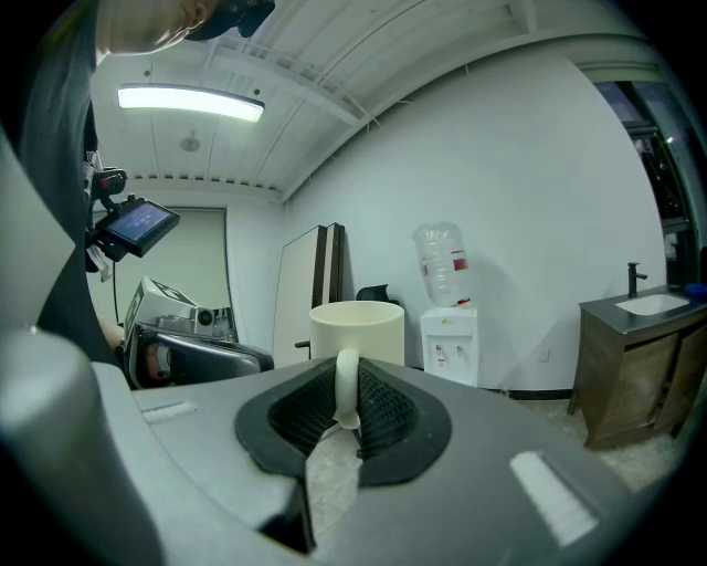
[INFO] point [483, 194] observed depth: 0.9 m
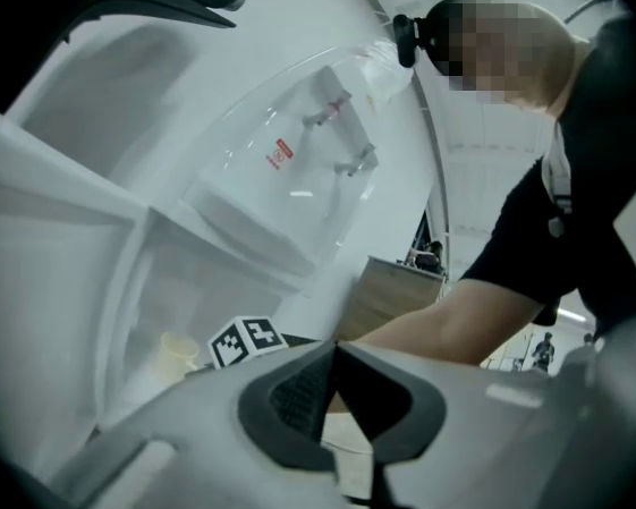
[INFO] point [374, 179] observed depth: 1.1 m
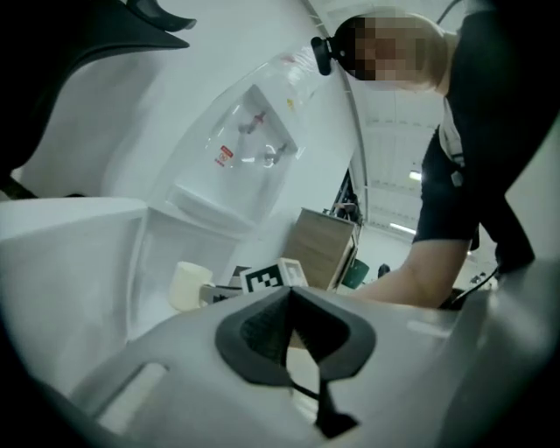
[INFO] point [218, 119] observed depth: 0.2 m
